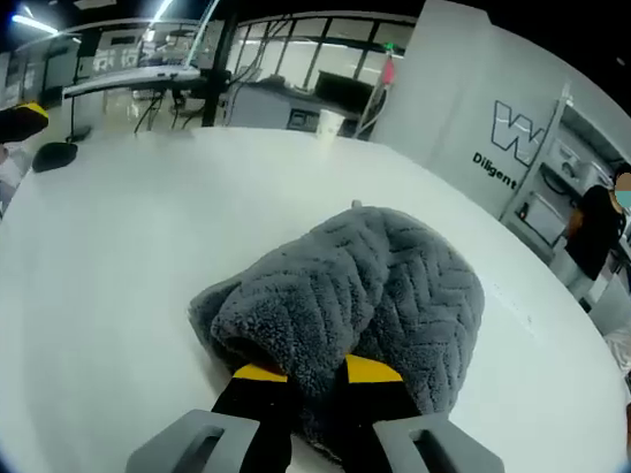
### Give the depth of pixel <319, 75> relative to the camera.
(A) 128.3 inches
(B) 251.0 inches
A

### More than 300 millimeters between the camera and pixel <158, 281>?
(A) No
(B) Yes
A

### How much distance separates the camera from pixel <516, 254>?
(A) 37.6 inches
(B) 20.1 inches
B

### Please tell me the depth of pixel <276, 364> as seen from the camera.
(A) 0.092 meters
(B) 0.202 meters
A

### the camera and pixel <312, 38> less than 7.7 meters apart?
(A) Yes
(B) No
A

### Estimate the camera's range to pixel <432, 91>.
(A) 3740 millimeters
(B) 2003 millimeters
B

